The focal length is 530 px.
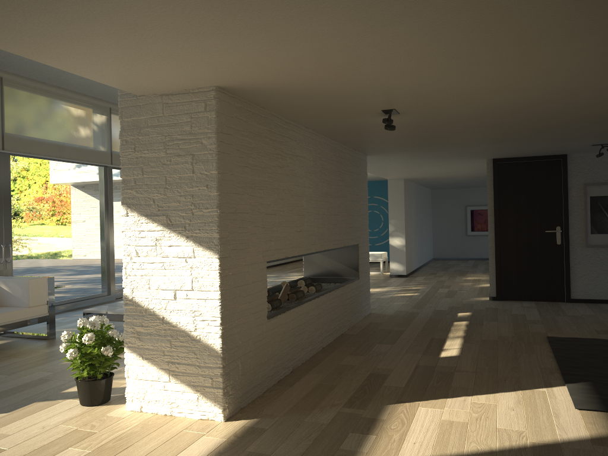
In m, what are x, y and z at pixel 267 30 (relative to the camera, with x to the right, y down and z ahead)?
(-0.15, -0.79, 2.19)

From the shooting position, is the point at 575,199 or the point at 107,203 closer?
the point at 575,199

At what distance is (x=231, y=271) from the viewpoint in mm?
3185

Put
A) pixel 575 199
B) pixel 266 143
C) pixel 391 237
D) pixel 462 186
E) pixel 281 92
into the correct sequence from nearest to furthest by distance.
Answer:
pixel 281 92, pixel 266 143, pixel 575 199, pixel 391 237, pixel 462 186

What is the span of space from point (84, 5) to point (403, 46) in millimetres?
1366

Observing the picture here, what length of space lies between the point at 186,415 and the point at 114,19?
7.33 feet

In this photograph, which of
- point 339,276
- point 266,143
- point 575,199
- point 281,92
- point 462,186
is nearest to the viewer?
point 281,92

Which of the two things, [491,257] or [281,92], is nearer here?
[281,92]

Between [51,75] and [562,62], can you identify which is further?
[51,75]

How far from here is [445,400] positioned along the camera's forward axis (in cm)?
333

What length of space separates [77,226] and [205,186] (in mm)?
5131

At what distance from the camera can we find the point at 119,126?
8.26 metres

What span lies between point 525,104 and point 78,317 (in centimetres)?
574

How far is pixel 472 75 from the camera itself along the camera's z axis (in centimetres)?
296

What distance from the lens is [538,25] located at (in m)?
2.22

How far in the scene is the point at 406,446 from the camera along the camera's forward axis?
2.67 meters

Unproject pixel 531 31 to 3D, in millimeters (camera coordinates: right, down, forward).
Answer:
(988, -822, 2284)

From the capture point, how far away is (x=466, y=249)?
1429 centimetres

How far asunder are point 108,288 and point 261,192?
17.4 ft

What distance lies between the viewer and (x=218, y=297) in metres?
3.05

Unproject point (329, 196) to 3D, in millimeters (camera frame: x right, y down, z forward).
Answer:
(249, -235, 5074)

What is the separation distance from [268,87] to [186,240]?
3.38 ft

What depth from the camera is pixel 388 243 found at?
13.9m
